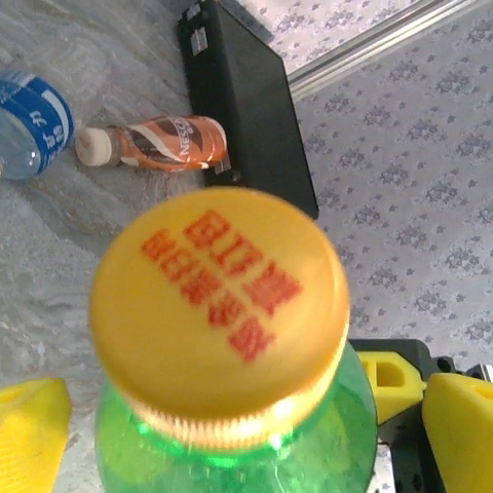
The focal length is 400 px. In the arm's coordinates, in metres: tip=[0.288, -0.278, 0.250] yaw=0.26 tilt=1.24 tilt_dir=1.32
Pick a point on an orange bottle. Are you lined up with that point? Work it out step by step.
Orange bottle: pixel (167, 144)
Spot straight below the gripper: left of the picture
Error right in the picture ≈ 0.114 m
Error up in the picture ≈ 0.268 m
Picture right, in the arm's axes = (cos(yaw), sin(yaw)) = (cos(0.26), sin(0.26)) = (0.966, 0.257)
Picture up, in the arm's axes = (-sin(yaw), cos(yaw)) = (-0.257, 0.966)
Move = error right × picture right + error up × picture up = 0.114 × (0.966, 0.257) + 0.268 × (-0.257, 0.966) = (0.041, 0.288) m
Goal = tip + move = (0.288, -0.278) + (0.041, 0.288) = (0.329, 0.010) m
Length of the move = √(0.041² + 0.288²) = 0.291 m
Lined up (within 0.02 m)? 0.291 ≥ 0.02, so no
